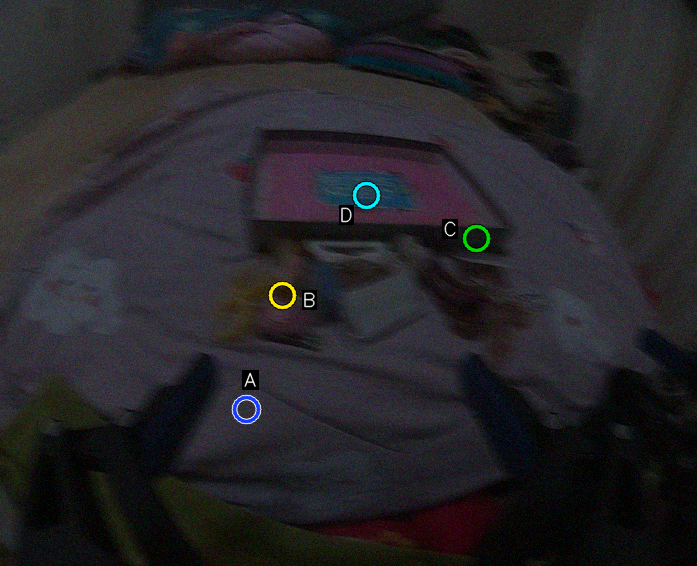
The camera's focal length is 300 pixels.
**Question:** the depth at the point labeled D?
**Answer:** 14.4 inches

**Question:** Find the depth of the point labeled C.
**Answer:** 12.4 inches

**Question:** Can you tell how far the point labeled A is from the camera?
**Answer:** 7.3 inches

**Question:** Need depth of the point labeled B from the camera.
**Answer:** 8.7 inches

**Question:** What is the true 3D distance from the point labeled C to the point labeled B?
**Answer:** 9.0 inches

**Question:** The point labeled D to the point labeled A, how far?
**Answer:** 11.2 inches

